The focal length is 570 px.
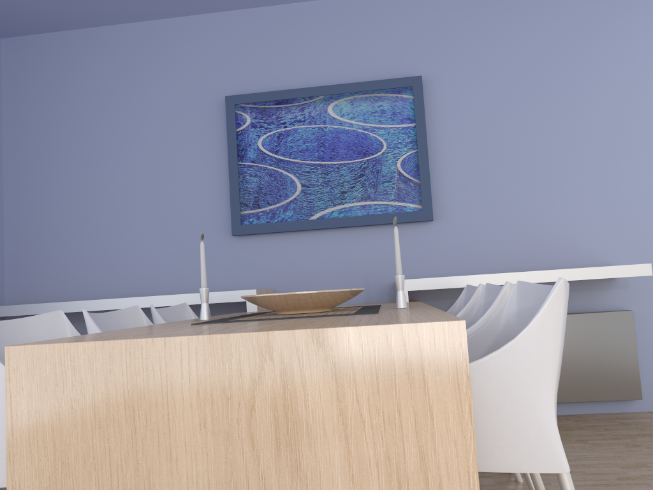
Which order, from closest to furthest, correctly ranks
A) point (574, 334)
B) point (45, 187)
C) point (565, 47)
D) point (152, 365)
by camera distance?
point (152, 365)
point (574, 334)
point (565, 47)
point (45, 187)

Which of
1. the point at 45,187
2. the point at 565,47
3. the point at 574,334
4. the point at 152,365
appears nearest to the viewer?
the point at 152,365

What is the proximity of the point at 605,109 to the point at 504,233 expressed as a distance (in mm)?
962

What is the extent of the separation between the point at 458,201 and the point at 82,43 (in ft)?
8.98

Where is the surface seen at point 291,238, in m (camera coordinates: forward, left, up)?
(3.58, 0.22, 0.04)

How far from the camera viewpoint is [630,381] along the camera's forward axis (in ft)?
10.5

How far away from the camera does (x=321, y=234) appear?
356 centimetres

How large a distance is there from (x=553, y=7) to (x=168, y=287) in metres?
2.99

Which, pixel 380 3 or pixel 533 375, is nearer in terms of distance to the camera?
pixel 533 375

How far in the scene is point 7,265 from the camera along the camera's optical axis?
3788 mm

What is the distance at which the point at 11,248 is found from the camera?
3794 mm

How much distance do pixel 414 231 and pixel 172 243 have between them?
1556mm

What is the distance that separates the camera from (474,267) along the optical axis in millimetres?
3434

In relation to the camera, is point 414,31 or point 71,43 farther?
point 71,43

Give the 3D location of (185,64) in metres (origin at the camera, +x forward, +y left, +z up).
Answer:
(3.76, 0.94, 1.20)

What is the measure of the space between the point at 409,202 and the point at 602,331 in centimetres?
133

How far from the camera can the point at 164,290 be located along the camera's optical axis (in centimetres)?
365

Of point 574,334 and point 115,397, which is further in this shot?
point 574,334

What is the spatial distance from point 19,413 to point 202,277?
1018 mm

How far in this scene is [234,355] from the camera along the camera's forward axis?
3.91ft

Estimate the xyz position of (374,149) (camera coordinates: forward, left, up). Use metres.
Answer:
(3.49, -0.29, 0.59)

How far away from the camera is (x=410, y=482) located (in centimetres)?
113

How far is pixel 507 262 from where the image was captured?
3.42m
